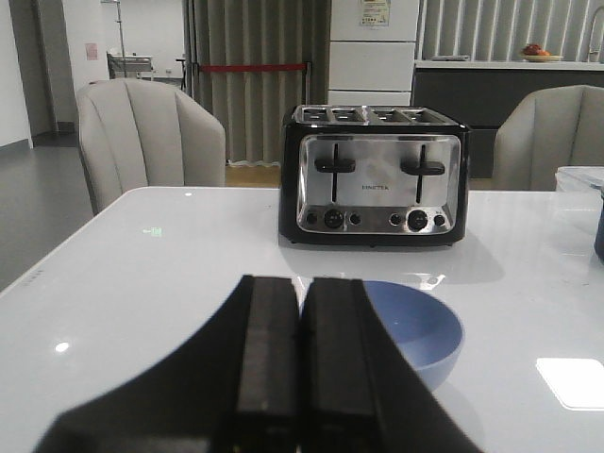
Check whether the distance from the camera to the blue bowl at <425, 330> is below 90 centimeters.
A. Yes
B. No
A
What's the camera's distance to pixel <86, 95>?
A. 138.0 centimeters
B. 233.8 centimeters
A
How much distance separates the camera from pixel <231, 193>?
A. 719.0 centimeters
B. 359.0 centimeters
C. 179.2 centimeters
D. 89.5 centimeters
D
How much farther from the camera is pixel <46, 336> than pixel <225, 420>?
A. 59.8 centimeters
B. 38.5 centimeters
B
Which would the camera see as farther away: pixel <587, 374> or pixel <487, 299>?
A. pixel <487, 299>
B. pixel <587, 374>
A
